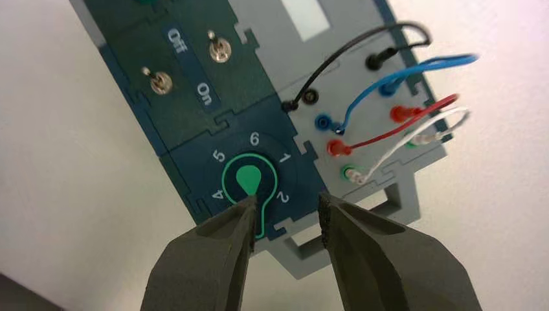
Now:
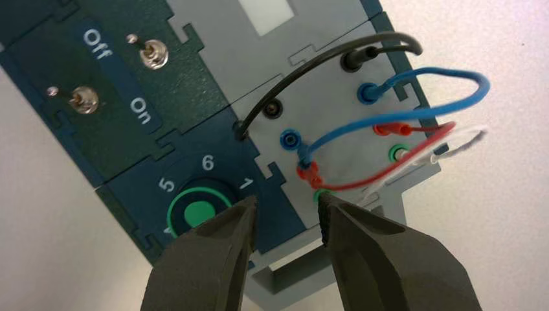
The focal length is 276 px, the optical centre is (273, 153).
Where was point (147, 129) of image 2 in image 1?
[208, 108]
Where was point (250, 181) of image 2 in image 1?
[288, 156]
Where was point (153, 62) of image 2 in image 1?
[219, 56]
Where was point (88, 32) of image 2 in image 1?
[171, 31]
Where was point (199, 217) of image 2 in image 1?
[248, 179]
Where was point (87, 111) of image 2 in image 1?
[163, 92]
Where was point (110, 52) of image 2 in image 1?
[186, 47]
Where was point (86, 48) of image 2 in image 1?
[168, 44]
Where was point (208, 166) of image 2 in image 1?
[254, 142]
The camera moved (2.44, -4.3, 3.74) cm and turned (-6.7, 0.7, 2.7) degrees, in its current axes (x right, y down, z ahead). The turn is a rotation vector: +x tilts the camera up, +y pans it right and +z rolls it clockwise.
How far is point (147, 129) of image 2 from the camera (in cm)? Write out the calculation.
In image 1: (208, 108)
Lens distortion: small
Corrected for the turn = (208, 108) rotated by (6.7, -0.7, -2.7) degrees = (200, 77)
Disparity in x = 200 − 147 = 53 px
Pixels from centre = 200 − 273 = -73 px
Depth = (focal length × move right − pixels from centre × move ahead) ÷ disparity = (276 × 2.44 − (-73) × 3.74) ÷ 53 = (673.44 − (-273.02)) ÷ 53 = 946.46 ÷ 53 = 17.9 cm
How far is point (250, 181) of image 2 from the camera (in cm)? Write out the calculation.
In image 1: (288, 156)
Lens distortion: small
Corrected for the turn = (288, 156) rotated by (6.7, -0.7, -2.7) degrees = (284, 123)
Disparity in y = 123 − 181 = -58 px
Pixels from centre = 123 − 153 = -30 px
Depth = (focal length × move down − pixels from centre × move ahead) ÷ disparity = (276 × (-4.3) − (-30) × 3.74) ÷ (-58) = (-1186.8 − (-112.2)) ÷ (-58) = -1074.6 ÷ (-58) = 18.5 cm
